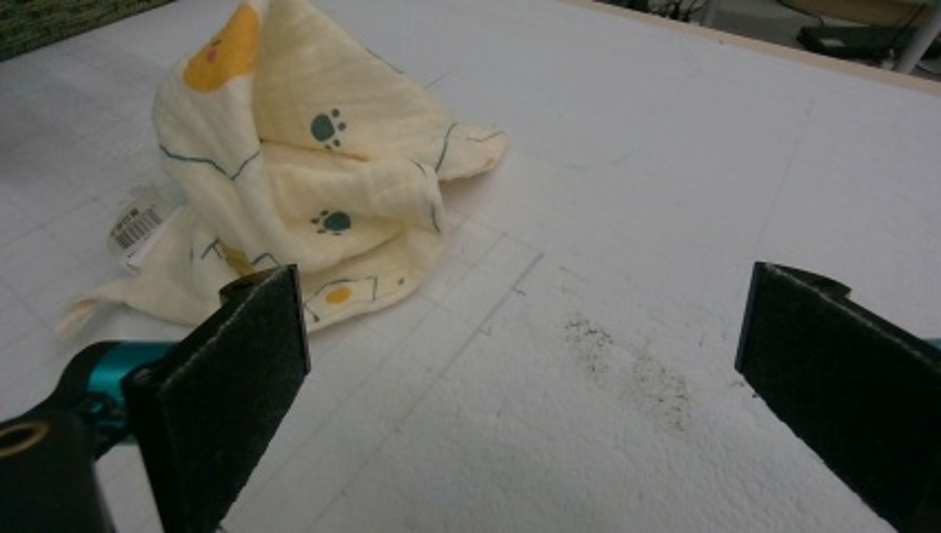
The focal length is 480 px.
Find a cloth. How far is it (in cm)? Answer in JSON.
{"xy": [311, 147], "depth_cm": 19.7}
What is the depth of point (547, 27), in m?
0.366
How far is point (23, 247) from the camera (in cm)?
21.0
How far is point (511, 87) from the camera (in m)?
0.304
